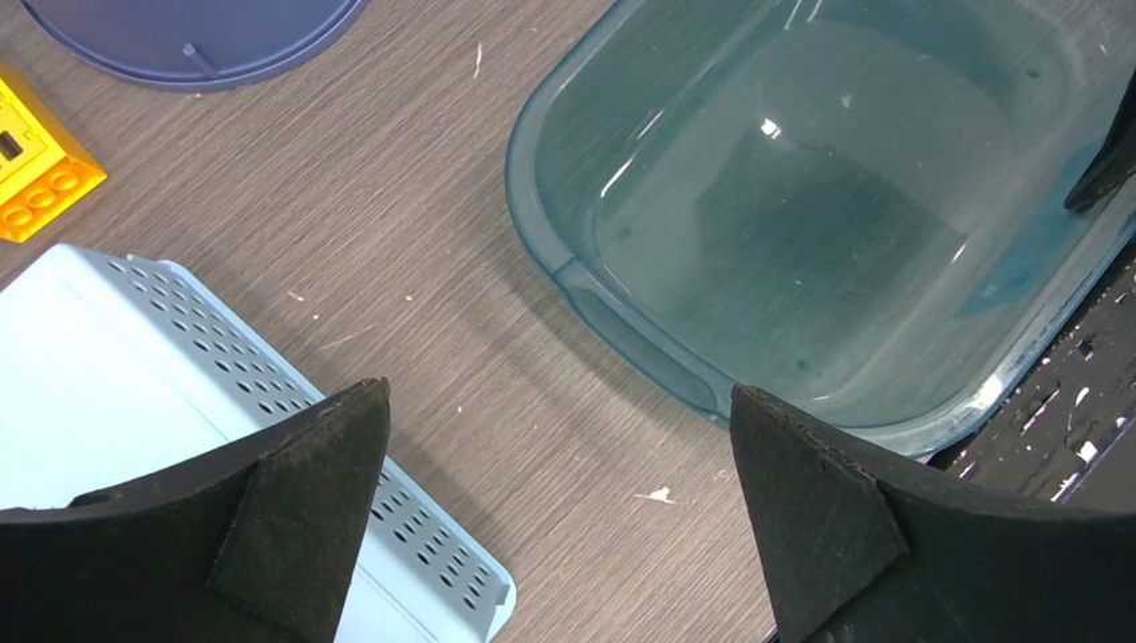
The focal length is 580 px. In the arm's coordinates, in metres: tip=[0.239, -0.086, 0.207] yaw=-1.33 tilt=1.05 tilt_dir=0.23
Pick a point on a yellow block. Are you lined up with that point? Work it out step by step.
Yellow block: pixel (48, 168)
Where the gripper would land if lowered vertically: (555, 413)
Error right in the picture: about -0.282 m
Error up in the picture: about 0.133 m
Picture right, in the arm's axes = (cos(yaw), sin(yaw)) = (cos(-1.33), sin(-1.33)) = (0.238, -0.971)
Picture up, in the arm's axes = (-sin(yaw), cos(yaw)) = (0.971, 0.238)
Move = error right * picture right + error up * picture up = -0.282 * (0.238, -0.971) + 0.133 * (0.971, 0.238) = (0.062, 0.305) m
Target = tip + move = (0.239, -0.086) + (0.062, 0.305) = (0.301, 0.219) m
Length of the move = sqrt(0.062^2 + 0.305^2) = 0.311 m
Lined up (within 0.02 m)? 0.311 >= 0.02, so no
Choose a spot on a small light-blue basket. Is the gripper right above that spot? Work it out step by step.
Small light-blue basket: pixel (123, 335)
Where the gripper would land if lowered vertically: (555, 413)
Error right in the picture: about -0.193 m
Error up in the picture: about 0.032 m
Picture right, in the arm's axes = (cos(yaw), sin(yaw)) = (cos(-1.33), sin(-1.33)) = (0.238, -0.971)
Picture up, in the arm's axes = (-sin(yaw), cos(yaw)) = (0.971, 0.238)
Move = error right * picture right + error up * picture up = -0.193 * (0.238, -0.971) + 0.032 * (0.971, 0.238) = (-0.015, 0.195) m
Target = tip + move = (0.239, -0.086) + (-0.015, 0.195) = (0.224, 0.109) m
Length of the move = sqrt((-0.015)^2 + 0.195^2) = 0.196 m
Lined up (within 0.02 m)? 0.196 >= 0.02, so no
